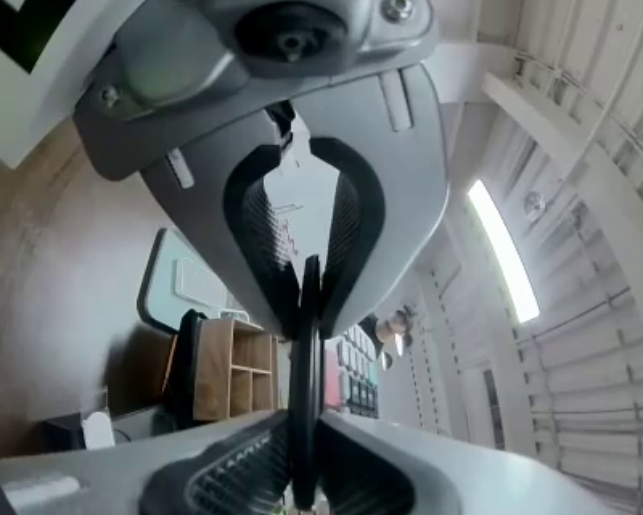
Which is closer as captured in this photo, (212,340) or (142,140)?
(142,140)

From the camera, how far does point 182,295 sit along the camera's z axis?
496 mm

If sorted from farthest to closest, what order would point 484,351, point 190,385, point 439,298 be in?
point 439,298 > point 484,351 > point 190,385

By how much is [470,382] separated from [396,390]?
2.847 metres

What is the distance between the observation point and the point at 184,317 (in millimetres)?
425

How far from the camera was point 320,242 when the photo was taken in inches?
153.70

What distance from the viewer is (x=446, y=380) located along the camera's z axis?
137.27 inches

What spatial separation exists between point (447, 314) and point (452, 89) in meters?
3.413

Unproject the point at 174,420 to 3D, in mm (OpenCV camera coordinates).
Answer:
(-255, 278, 319)

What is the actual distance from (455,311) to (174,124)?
427.9 cm

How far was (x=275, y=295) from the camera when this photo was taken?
11.6 cm

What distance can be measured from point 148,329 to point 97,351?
0.396 ft

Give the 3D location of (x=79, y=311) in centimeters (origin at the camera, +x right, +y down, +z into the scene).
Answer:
(-36.0, 6.8, 26.0)

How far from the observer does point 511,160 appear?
78.75 inches

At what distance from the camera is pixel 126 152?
3.26 inches

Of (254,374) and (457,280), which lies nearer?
(254,374)

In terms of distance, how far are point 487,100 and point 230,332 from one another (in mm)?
2692

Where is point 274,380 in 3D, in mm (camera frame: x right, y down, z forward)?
(-98, 257, 461)

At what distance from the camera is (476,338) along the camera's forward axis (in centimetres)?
296.3

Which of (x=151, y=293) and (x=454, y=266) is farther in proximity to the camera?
(x=454, y=266)

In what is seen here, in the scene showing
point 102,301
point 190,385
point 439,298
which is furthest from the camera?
point 439,298

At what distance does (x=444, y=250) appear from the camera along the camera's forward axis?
152.67 inches

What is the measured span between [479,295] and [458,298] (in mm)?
1066
